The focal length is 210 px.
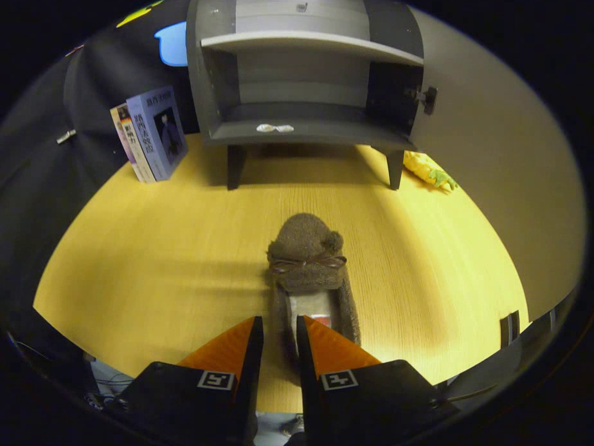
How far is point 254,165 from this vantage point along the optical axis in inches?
16.81

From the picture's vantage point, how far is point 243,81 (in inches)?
15.97

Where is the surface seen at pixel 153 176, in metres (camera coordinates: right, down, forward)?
(-0.319, -0.124, 0.383)

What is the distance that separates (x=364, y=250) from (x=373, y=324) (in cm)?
12.2

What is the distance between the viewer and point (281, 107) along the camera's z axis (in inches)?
16.08

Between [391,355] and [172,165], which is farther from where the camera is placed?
[172,165]

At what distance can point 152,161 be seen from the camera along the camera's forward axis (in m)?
0.356

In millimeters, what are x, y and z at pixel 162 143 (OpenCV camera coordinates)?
(-284, -201, 356)

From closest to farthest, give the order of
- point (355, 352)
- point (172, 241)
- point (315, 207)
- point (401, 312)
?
point (355, 352)
point (401, 312)
point (172, 241)
point (315, 207)

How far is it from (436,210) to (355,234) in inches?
8.27

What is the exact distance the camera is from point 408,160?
1.382ft

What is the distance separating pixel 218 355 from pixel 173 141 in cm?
51.0

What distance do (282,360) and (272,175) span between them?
14.01 inches

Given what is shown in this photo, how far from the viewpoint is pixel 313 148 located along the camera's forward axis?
48.4 centimetres

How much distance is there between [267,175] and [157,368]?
39.3 cm

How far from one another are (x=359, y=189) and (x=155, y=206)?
0.395 meters

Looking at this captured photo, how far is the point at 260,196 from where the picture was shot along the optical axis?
36.0 cm

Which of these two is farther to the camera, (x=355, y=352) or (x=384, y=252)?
(x=384, y=252)

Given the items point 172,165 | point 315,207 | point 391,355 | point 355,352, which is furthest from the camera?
point 172,165

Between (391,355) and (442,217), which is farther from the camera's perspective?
(442,217)

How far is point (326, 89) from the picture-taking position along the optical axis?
44.1 cm

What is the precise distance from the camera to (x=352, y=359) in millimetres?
82

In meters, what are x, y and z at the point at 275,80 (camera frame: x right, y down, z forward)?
(-0.046, -0.416, 0.413)
